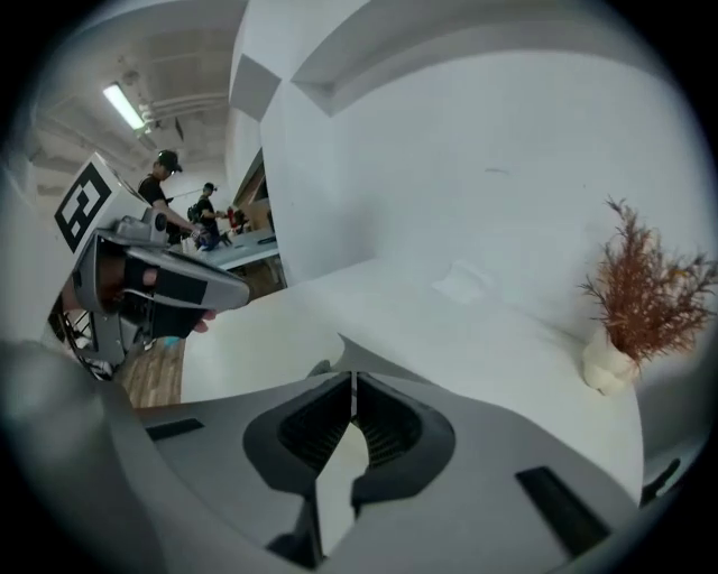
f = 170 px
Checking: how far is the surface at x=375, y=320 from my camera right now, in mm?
311 millimetres
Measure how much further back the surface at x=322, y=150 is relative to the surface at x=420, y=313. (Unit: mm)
220 millimetres
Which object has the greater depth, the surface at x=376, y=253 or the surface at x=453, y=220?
the surface at x=376, y=253
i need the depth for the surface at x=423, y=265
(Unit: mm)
465 millimetres
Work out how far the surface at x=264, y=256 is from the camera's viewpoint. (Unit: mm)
958 millimetres
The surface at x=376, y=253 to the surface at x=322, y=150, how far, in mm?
460 millimetres
